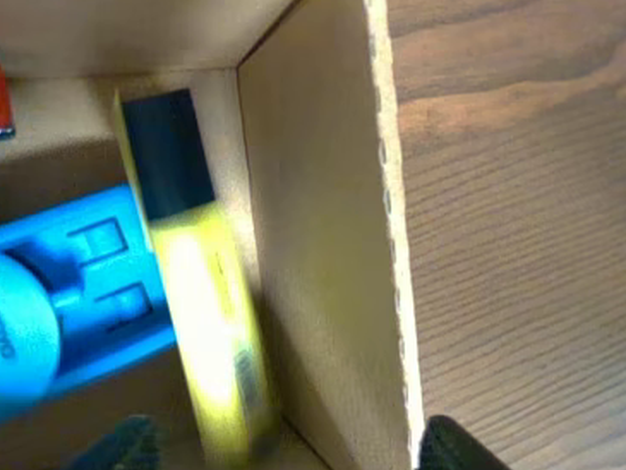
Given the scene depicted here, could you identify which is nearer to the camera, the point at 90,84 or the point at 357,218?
the point at 357,218

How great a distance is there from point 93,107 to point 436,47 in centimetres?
13.5

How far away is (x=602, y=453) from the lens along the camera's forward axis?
0.888ft

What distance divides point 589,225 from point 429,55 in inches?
4.32

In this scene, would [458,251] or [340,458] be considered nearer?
[340,458]

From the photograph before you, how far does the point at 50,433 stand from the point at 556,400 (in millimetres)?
215

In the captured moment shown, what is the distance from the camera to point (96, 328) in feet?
0.547

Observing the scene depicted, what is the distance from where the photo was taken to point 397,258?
112mm

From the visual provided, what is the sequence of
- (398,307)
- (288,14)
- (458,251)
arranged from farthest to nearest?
1. (458,251)
2. (288,14)
3. (398,307)

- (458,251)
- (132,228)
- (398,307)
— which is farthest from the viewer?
(458,251)

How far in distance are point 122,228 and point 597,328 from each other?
0.219 metres

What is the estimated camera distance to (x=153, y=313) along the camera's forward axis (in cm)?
17.2

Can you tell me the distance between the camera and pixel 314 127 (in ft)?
0.455

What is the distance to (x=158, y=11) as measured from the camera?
0.447 ft

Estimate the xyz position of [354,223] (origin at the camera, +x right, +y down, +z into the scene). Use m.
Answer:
(0.009, -0.002, 0.125)

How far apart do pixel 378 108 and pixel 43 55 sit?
0.331 ft

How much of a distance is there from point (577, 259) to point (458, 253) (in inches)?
2.51

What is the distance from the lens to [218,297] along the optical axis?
159mm

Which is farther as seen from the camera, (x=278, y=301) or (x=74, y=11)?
(x=278, y=301)

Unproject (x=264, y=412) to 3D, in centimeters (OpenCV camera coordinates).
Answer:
(-1.5, 5.5, 17.0)

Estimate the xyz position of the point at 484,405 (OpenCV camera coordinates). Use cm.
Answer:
(7.4, 7.4, 24.4)

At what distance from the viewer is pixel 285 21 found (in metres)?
0.148

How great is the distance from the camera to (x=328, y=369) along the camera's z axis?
151 mm
